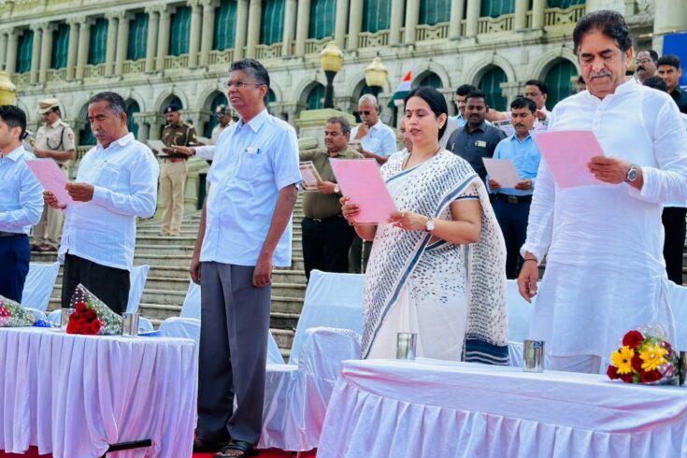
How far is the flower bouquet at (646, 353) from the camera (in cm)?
350.8
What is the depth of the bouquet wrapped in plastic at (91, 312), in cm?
544.5
